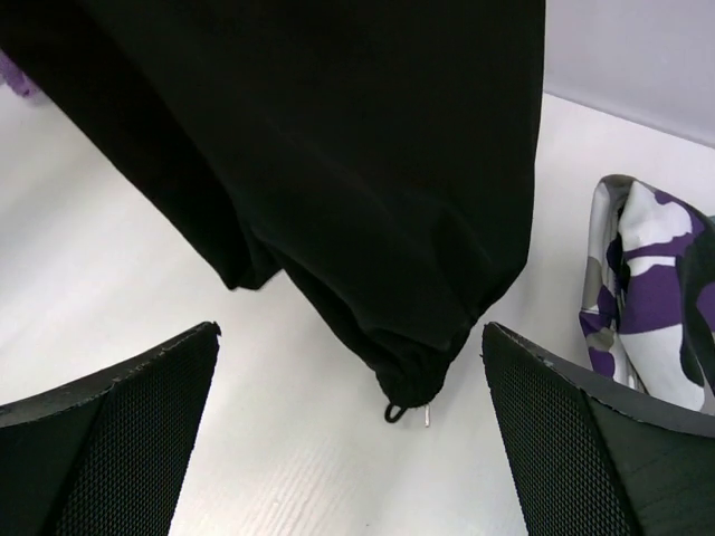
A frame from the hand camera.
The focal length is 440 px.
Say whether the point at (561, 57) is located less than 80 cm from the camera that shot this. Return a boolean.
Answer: true
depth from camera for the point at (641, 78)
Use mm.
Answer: about 555 mm
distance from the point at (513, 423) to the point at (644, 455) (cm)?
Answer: about 5.6 cm
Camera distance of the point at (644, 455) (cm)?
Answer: about 6.7 cm
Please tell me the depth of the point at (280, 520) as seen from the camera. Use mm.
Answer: about 342 mm
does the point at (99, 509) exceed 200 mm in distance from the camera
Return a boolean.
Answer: false
